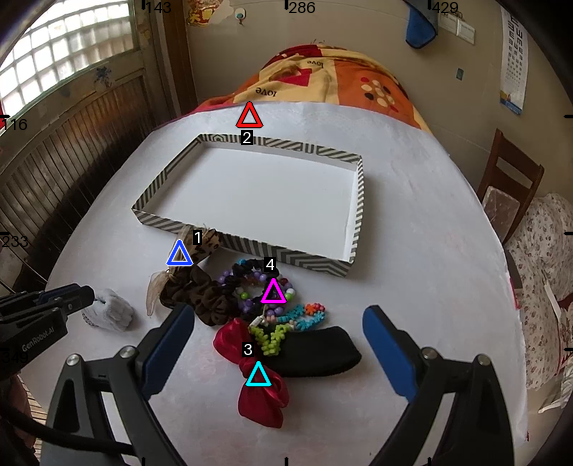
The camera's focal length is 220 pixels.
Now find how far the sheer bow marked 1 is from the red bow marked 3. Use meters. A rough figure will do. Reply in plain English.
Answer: Straight-line distance, the red bow marked 3 to the sheer bow marked 1: 0.15 m.
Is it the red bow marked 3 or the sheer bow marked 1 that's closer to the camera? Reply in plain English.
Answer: Of the red bow marked 3 and the sheer bow marked 1, nearest the camera position is the red bow.
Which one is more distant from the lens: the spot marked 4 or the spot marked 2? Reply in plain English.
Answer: Given the spot marked 4 and the spot marked 2, the farther one from the lens is the spot marked 2.
